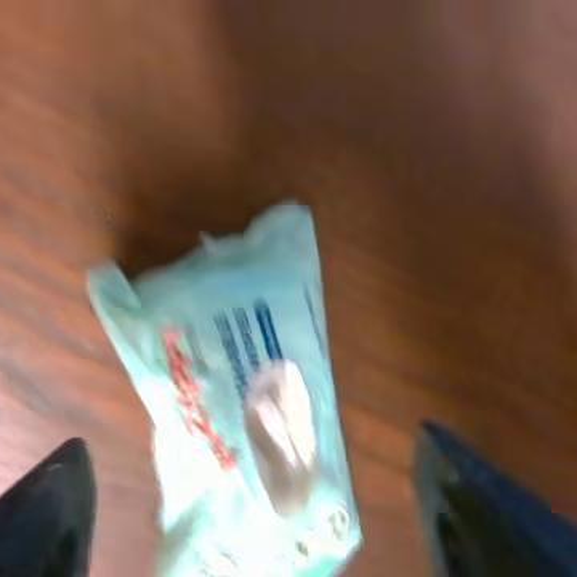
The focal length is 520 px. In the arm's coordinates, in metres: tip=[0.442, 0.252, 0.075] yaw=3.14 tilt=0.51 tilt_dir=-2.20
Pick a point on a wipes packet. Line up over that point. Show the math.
Wipes packet: pixel (241, 403)
Spot straight below the gripper: (175, 400)
Offset right in the picture ≈ 0.018 m
Offset up in the picture ≈ -0.001 m
Picture right, in the arm's axes = (cos(yaw), sin(yaw)) = (cos(3.14), sin(3.14)) = (-1.000, 0.002)
Picture up, in the arm's axes = (-sin(yaw), cos(yaw)) = (-0.002, -1.000)
Move = offset right × picture right + offset up × picture up = 0.018 × (-1.000, 0.002) + (-0.001) × (-0.002, -1.000) = (-0.018, 0.001) m
New position = tip + move = (0.442, 0.252) + (-0.018, 0.001) = (0.424, 0.253) m
Distance to move = √((-0.018)² + 0.001²) = 0.018 m
Lined up to begin with (within 0.02 m)? 0.018 < 0.02, so yes
